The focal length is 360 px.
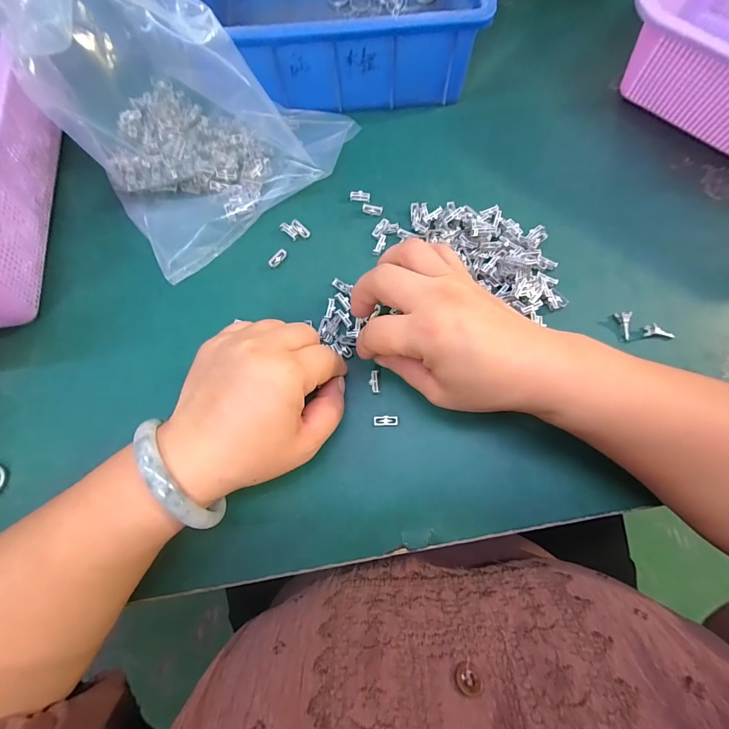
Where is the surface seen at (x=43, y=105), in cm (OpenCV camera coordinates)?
(-22.5, -18.2, 25.0)

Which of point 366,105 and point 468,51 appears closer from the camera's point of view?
point 468,51

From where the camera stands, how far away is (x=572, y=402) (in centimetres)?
18.6

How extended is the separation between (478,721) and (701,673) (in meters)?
0.096

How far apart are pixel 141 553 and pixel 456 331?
7.80 inches

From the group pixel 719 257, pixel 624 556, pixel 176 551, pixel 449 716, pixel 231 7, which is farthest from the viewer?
pixel 624 556

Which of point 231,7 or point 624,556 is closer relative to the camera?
point 231,7

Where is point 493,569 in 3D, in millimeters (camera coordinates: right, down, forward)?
(81, 129, 224)

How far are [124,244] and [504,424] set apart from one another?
33.0 centimetres

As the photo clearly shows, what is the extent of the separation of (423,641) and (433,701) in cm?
2.3

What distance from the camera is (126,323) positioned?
0.913 feet

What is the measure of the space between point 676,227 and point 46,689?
0.498 m

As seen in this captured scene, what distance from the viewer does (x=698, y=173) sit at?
297 mm

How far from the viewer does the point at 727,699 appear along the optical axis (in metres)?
0.141

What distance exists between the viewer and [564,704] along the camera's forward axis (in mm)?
152

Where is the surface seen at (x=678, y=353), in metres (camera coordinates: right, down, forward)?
(0.228, -0.008, 0.260)

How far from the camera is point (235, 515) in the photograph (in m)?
0.228

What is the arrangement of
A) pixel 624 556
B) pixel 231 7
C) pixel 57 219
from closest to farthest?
pixel 57 219
pixel 231 7
pixel 624 556

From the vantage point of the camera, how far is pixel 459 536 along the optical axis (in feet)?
0.747

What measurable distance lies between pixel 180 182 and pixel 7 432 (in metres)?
0.232

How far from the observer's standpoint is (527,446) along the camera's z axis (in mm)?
243

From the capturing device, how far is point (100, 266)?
29.3cm

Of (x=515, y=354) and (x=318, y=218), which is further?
(x=318, y=218)
